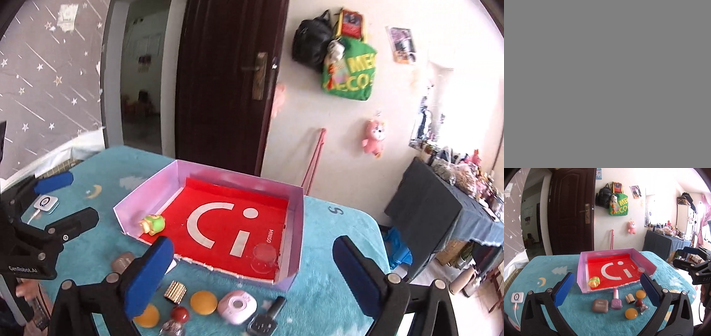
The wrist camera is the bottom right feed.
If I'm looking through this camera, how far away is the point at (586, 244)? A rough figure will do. About 110 centimeters.
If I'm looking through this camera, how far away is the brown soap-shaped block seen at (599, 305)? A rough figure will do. About 21 centimeters.
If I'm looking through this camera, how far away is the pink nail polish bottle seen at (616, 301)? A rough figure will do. About 21 centimeters.
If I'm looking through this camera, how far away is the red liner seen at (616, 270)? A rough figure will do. About 40 centimeters.
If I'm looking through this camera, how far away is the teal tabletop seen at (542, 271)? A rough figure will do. About 34 centimeters.
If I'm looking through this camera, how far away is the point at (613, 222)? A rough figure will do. About 131 centimeters.
